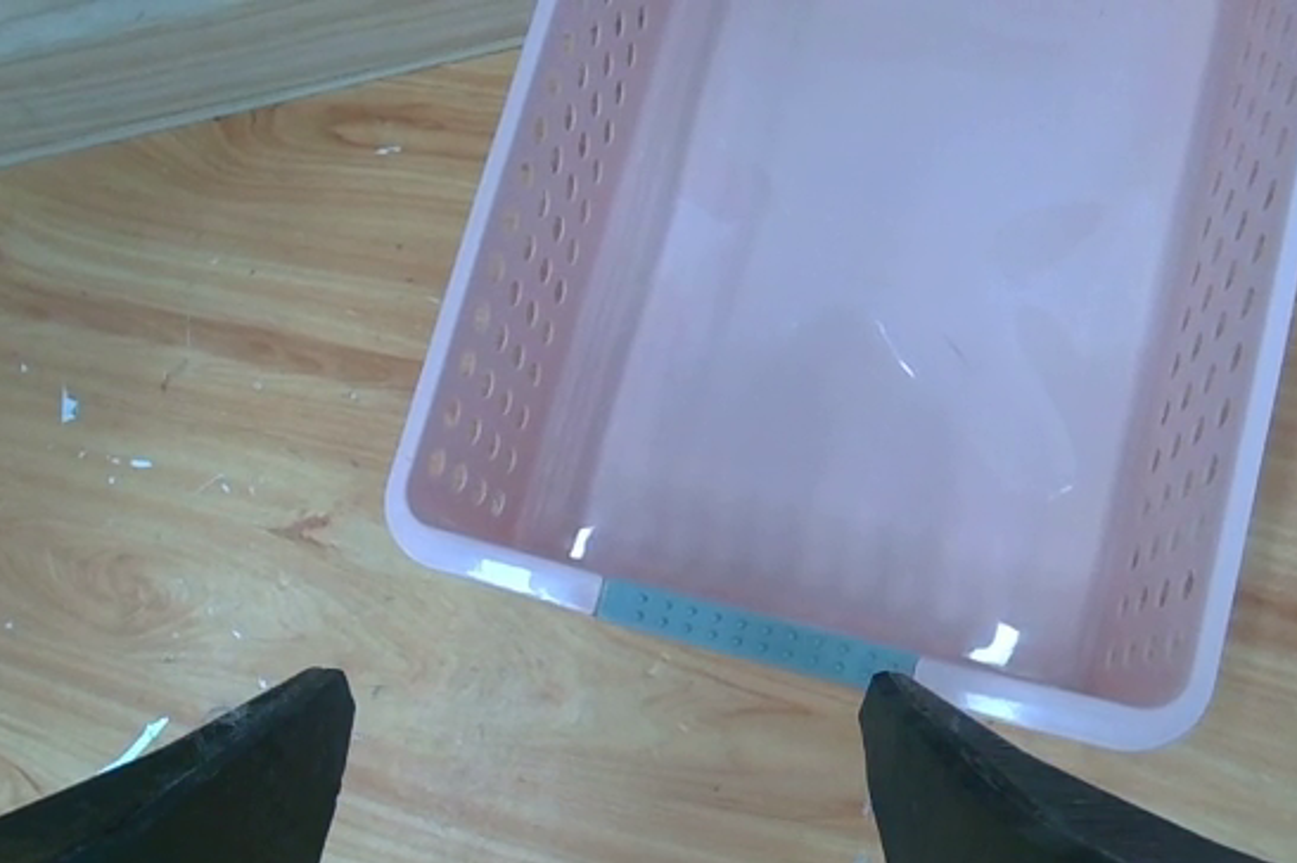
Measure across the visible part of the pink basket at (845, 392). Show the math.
Physical size ~ 20.7 cm
Edge pixels: (474, 212), (1274, 383)
Apparent size = sqrt((1274 - 474)**2 + (383 - 212)**2) = 818 px
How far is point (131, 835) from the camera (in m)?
0.09
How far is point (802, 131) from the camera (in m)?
0.36
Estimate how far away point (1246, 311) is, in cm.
25.5
